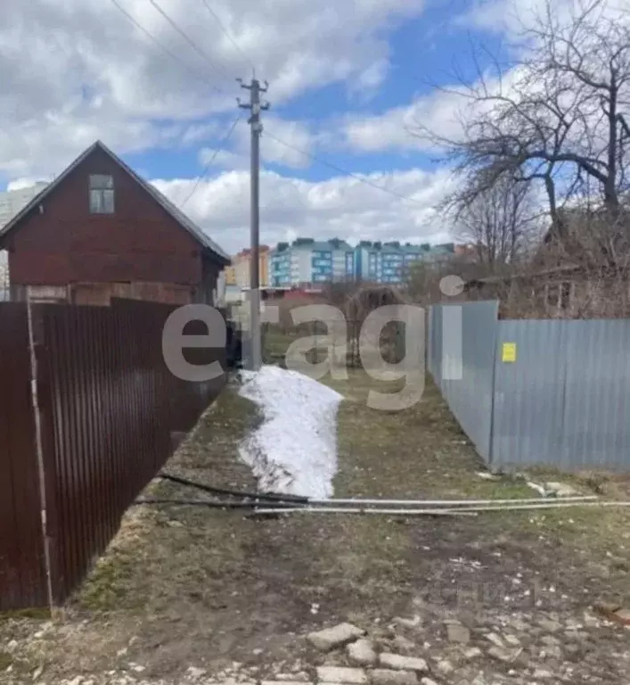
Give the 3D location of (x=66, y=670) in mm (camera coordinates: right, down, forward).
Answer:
(-1105, 1456, 2463)

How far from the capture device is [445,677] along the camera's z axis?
8.27ft

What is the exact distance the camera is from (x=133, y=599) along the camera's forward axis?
10.3 ft

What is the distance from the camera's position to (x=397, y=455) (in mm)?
6941

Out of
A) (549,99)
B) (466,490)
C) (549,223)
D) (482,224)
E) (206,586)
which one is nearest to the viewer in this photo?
(206,586)

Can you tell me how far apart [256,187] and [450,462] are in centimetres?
756

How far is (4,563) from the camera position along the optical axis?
2822 mm

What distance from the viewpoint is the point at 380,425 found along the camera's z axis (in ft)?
28.8

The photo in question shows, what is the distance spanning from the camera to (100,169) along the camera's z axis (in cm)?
1638

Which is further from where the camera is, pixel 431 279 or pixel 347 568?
pixel 431 279

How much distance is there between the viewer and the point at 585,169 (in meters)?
9.65

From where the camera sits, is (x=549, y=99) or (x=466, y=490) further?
(x=549, y=99)

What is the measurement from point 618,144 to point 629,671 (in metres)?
8.79

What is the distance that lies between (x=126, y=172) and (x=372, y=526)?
14616 mm

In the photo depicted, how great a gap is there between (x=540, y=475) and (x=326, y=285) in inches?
1051

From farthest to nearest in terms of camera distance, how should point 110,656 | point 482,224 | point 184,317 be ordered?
point 482,224 > point 184,317 > point 110,656

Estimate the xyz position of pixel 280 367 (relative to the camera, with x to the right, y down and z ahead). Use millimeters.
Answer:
(-817, 597, 13023)

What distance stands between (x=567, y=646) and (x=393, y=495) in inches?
101

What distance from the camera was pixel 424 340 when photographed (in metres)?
15.3

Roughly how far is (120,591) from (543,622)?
239cm

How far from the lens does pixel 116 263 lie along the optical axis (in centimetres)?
1647

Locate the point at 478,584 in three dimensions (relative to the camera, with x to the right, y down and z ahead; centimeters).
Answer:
(103, 151, 347)

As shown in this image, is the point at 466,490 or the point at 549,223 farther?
the point at 549,223
